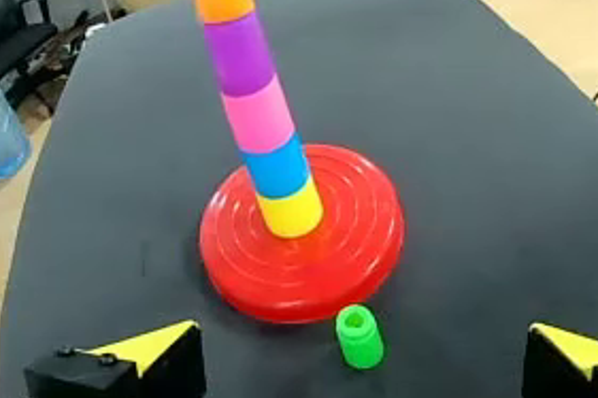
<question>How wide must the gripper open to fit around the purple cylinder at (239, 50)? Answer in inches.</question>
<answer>My estimate is 1.3 inches.</answer>
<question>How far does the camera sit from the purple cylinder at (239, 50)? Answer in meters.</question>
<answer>0.243 meters.</answer>
